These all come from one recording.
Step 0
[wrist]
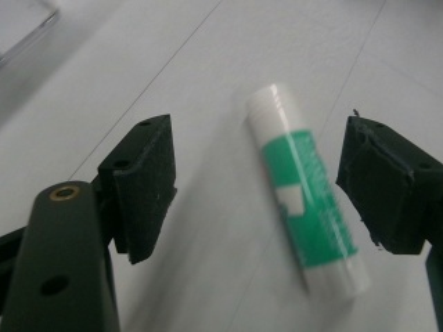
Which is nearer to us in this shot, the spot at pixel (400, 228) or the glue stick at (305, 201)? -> spot at pixel (400, 228)
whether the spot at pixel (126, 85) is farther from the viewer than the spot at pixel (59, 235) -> Yes.
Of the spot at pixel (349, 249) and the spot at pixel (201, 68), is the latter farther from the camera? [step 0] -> Yes.
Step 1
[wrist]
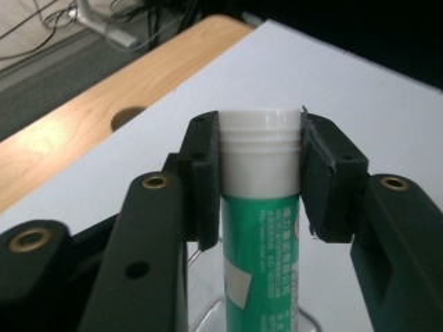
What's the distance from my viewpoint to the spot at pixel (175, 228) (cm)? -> 6.3
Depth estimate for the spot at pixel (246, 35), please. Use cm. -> 45.4
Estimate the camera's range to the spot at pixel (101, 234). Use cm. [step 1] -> 7.6
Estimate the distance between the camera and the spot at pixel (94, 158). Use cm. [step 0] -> 14.1
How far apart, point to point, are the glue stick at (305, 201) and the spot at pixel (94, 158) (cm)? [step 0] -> 9.6
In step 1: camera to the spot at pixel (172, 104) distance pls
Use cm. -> 32.8
